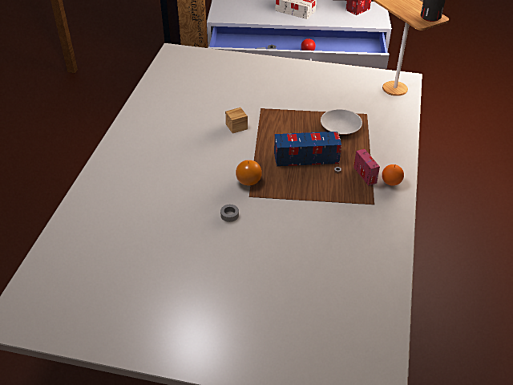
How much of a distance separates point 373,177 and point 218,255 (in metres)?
0.528

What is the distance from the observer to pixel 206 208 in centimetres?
177.9

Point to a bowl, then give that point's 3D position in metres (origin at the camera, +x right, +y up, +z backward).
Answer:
(341, 121), at (0.287, 0.238, -2.076)

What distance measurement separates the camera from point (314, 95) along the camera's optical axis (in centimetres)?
219.6

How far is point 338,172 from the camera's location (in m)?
1.884

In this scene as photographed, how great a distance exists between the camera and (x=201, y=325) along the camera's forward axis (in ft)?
4.879

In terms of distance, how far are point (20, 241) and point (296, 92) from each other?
126.2 centimetres

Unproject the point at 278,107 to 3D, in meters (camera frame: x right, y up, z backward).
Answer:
(0.076, 0.293, -2.141)

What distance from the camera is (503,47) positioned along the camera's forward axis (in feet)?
11.923

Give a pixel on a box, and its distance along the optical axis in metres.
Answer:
[366,167], 1.827 metres

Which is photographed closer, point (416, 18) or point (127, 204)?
point (127, 204)

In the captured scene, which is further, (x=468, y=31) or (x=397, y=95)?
(x=468, y=31)

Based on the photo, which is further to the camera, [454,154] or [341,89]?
[454,154]

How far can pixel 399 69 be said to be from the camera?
2.165 meters

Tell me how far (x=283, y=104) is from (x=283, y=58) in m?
0.303

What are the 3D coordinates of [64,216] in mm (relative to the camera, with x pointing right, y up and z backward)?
(-545, -67, -1752)

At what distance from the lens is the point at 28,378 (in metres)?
2.052

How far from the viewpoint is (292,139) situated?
74.34 inches

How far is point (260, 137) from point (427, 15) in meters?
0.650
